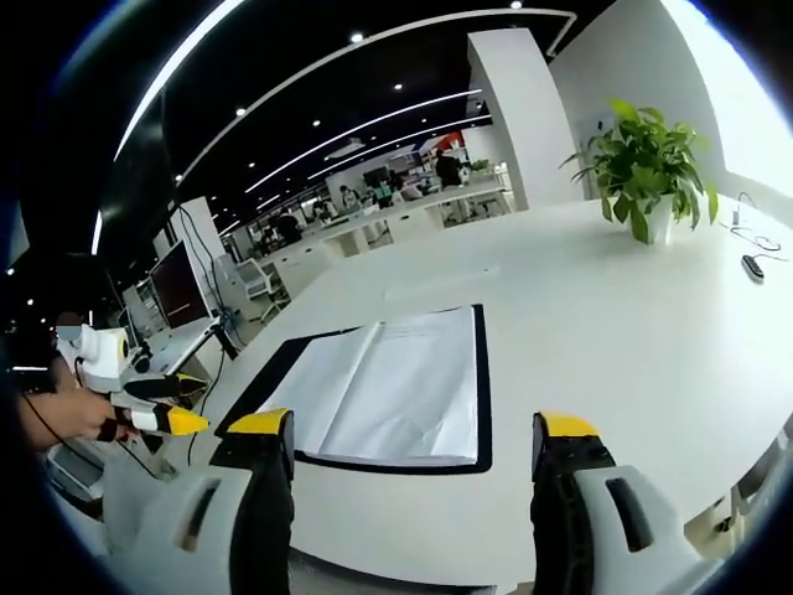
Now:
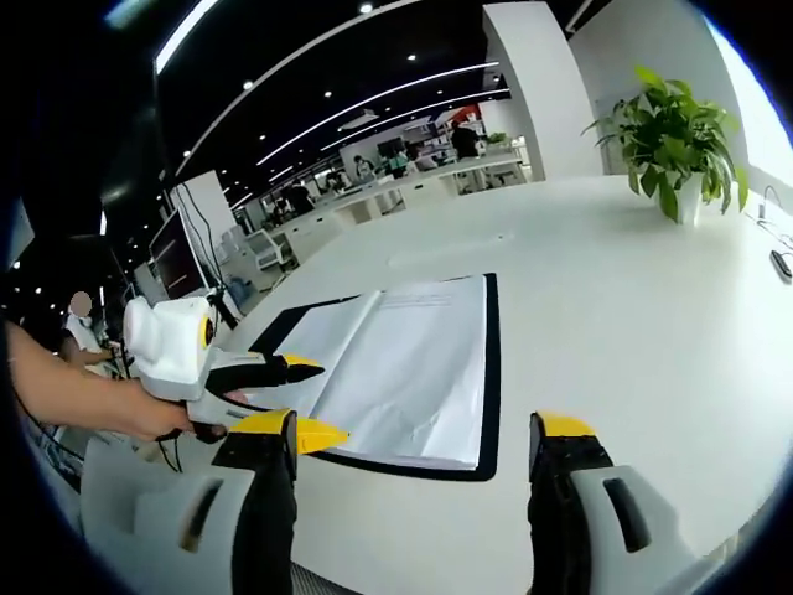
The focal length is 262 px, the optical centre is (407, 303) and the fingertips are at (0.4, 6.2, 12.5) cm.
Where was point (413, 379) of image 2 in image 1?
[417, 397]
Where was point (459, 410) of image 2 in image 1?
[458, 418]
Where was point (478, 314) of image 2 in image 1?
[469, 341]
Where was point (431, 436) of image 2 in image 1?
[438, 439]
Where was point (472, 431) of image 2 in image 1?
[471, 434]
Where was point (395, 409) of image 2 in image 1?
[405, 421]
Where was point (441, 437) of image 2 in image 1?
[446, 439]
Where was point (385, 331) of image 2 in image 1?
[389, 359]
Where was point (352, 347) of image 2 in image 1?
[359, 374]
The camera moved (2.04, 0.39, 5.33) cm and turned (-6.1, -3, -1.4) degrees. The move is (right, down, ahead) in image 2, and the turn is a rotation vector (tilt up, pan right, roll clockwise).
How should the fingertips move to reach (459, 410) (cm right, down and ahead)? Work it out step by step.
In image 1: (458, 418)
Lens distortion: too large to triangulate
Estimated depth: about 20.6 cm
Right of the camera: about 4.4 cm
Down from the camera: about 9.1 cm
Offset = (right, down, depth) - fingertips = (4.4, 9.1, 20.6) - (0.4, 6.2, 12.5) = (4.0, 2.9, 8.1) cm
Between the fingers? no
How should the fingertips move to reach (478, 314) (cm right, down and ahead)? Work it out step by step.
In image 1: (469, 341)
Lens distortion: small
Without the rotation = (469, 341) rotated by (6.1, 3, 1.4) degrees = (482, 315)
Disparity in x = 482 - 478 = 4 px, too small to triangulate
Estimated depth: about 32.3 cm
Right of the camera: about 9.1 cm
Down from the camera: about 1.4 cm
Offset = (right, down, depth) - fingertips = (9.1, 1.4, 32.3) - (0.4, 6.2, 12.5) = (8.7, -4.8, 19.8) cm
Between the fingers? no
